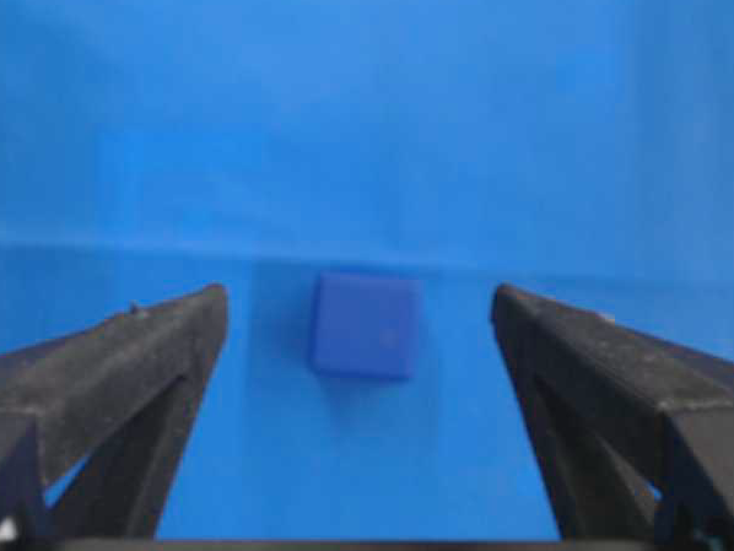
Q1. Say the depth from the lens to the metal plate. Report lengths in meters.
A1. Metal plate not found.

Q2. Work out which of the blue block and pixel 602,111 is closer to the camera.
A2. blue block

